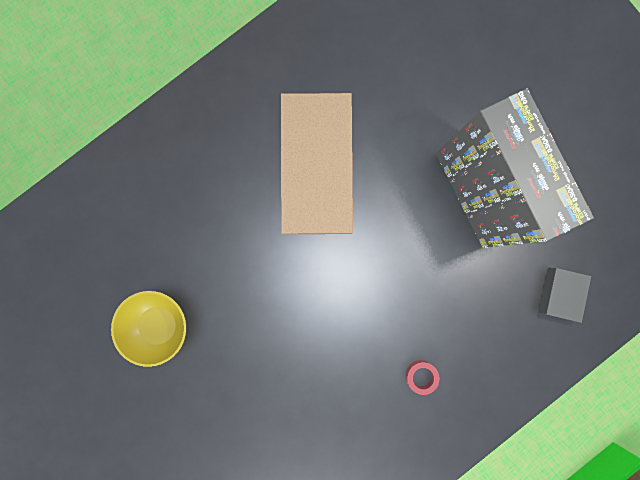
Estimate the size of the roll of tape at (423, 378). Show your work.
Real span: about 5.2 cm
Endpoints: (410, 365), (434, 389)
Span in the image = sqrt((434 - 410)^2 + (389 - 365)^2) = 34 px
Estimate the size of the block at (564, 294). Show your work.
Real span: about 7.2 cm
Endpoints: (559, 317), (570, 271)
Span in the image = sqrt((570 - 559)^2 + (317 - 271)^2) = 47 px
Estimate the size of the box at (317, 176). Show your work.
Real span: about 21.2 cm
Endpoints: (317, 93), (317, 233)
Span in the image = 233 - 93 = 140 px
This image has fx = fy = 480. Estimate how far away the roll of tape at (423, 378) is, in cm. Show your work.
Distance from the camera = focal length * real span / span in the image = 480 * 5.2 / 34 = 73.4 cm
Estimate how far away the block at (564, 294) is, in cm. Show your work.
Distance from the camera = focal length * real span / span in the image = 480 * 7.2 / 47 = 73.5 cm
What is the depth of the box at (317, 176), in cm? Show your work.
Distance from the camera = focal length * real span / span in the image = 480 * 21.2 / 140 = 72.7 cm
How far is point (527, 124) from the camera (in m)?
0.54
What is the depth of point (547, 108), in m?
0.75
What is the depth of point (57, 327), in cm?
73.7
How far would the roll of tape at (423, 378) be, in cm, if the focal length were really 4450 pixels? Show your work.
Distance from the camera = focal length * real span / span in the image = 4450 * 5.2 / 34 = 680.6 cm
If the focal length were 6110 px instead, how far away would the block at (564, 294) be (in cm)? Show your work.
Distance from the camera = focal length * real span / span in the image = 6110 * 7.2 / 47 = 936.0 cm
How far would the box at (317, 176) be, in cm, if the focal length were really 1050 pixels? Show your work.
Distance from the camera = focal length * real span / span in the image = 1050 * 21.2 / 140 = 159.0 cm
